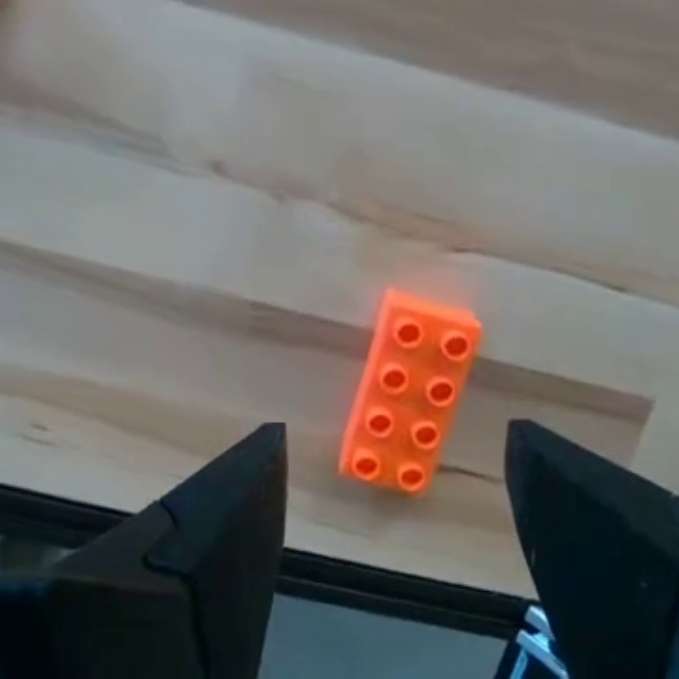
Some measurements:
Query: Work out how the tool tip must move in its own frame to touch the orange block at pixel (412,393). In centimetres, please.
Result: 1.2 centimetres right, then 3.3 centimetres down, then 9.2 centimetres forward
